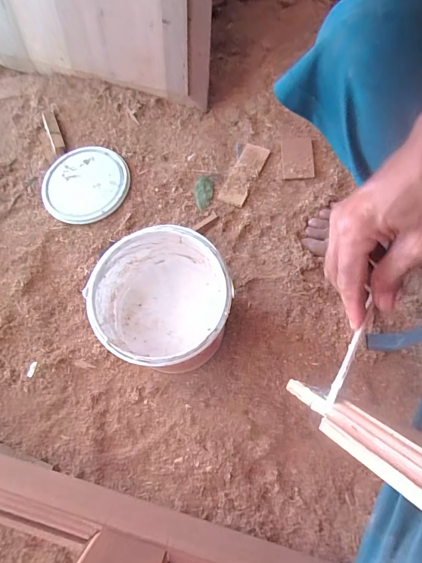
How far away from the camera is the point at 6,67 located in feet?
2.501

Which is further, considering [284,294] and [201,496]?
[284,294]

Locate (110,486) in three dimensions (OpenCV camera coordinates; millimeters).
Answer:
(-155, 317, 537)

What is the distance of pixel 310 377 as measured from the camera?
1.861ft

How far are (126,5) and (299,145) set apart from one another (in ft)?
1.289

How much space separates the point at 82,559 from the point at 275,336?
1.271 ft

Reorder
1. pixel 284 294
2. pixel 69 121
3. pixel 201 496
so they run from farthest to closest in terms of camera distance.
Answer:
1. pixel 69 121
2. pixel 284 294
3. pixel 201 496

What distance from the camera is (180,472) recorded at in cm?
53.1

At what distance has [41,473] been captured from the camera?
49.9cm

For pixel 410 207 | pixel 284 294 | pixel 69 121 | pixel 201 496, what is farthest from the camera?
pixel 69 121

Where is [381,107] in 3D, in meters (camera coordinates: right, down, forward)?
(0.146, -0.149, 0.297)

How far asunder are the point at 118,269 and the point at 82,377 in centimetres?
20.7

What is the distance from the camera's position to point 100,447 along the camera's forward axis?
548 millimetres

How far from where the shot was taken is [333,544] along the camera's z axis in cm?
50.1

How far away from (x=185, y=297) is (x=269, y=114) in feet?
1.391

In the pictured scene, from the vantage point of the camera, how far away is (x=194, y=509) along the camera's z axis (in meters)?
0.523

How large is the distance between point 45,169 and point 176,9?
0.383 meters

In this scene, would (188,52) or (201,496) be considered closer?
(201,496)

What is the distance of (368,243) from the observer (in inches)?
10.43

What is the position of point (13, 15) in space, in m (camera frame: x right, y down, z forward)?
(-0.371, -0.499, 0.653)

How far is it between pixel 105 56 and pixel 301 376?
2.274 feet

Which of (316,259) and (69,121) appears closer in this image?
(316,259)

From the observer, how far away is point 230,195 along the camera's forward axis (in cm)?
66.5
